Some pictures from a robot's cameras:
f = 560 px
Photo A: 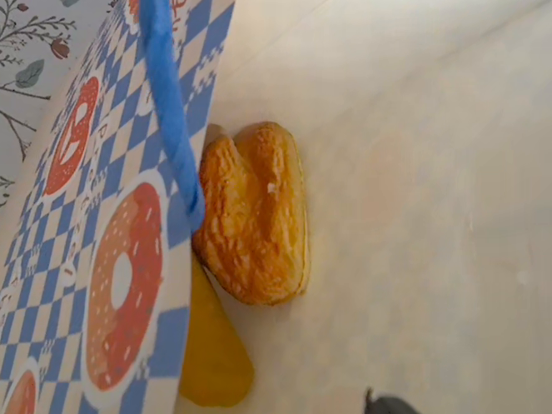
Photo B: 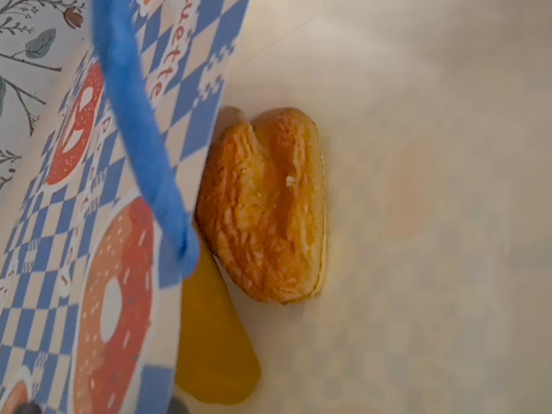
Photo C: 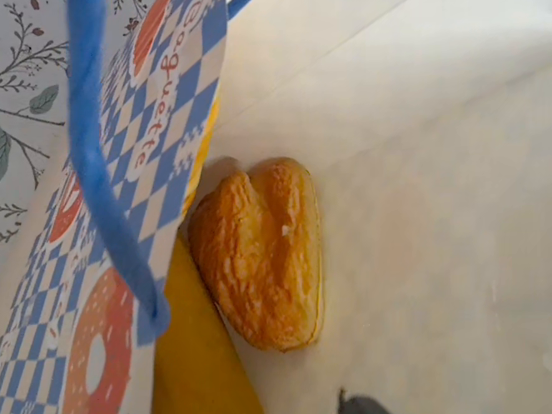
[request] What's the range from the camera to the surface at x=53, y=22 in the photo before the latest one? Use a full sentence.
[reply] The depth of the surface at x=53, y=22 in the photo before the latest one is 37.0 cm.
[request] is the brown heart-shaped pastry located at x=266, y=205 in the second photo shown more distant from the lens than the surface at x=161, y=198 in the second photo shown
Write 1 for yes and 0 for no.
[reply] 1
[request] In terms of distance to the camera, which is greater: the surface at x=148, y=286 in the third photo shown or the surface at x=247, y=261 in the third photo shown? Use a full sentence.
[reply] Looking at the surface at x=148, y=286 in the third photo shown and the surface at x=247, y=261 in the third photo shown, the one further back is the surface at x=247, y=261 in the third photo shown.
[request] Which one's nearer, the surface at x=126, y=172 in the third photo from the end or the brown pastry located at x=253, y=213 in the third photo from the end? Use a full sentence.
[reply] Of the surface at x=126, y=172 in the third photo from the end and the brown pastry located at x=253, y=213 in the third photo from the end, the shallower in depth is the surface at x=126, y=172 in the third photo from the end.
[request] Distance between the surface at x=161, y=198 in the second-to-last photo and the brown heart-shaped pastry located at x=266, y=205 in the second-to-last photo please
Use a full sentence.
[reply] The 3D distance between the surface at x=161, y=198 in the second-to-last photo and the brown heart-shaped pastry located at x=266, y=205 in the second-to-last photo comes to 22.2 cm.
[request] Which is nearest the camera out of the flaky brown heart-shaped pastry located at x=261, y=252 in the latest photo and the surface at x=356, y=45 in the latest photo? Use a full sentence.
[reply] Of the surface at x=356, y=45 in the latest photo and the flaky brown heart-shaped pastry located at x=261, y=252 in the latest photo, the one nearer the lens is the surface at x=356, y=45 in the latest photo.
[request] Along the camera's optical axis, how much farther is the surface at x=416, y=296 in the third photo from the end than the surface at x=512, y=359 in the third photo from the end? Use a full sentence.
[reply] Relative to the surface at x=512, y=359 in the third photo from the end, the surface at x=416, y=296 in the third photo from the end is further back by 4.2 cm.
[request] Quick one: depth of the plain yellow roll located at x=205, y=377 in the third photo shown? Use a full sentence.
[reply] The distance between the camera and the plain yellow roll located at x=205, y=377 in the third photo shown comes out to 32.4 cm.
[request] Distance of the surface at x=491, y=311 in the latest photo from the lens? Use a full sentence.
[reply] The z-distance from the camera to the surface at x=491, y=311 in the latest photo is 24.9 cm.
